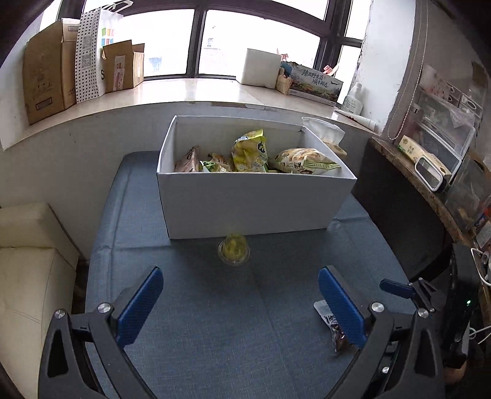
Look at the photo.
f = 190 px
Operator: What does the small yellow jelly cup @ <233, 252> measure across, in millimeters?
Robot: 47 mm
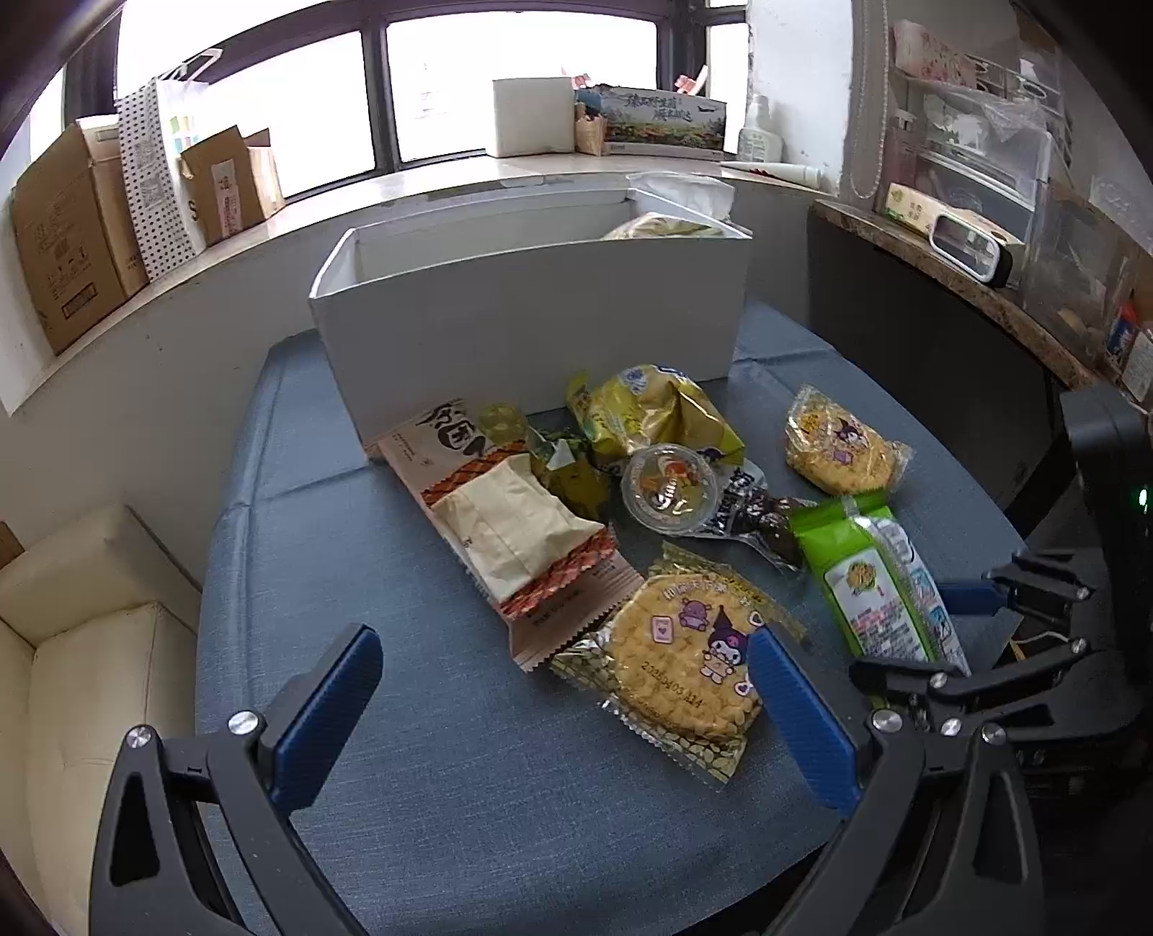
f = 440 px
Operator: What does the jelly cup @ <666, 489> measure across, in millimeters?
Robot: 51 mm
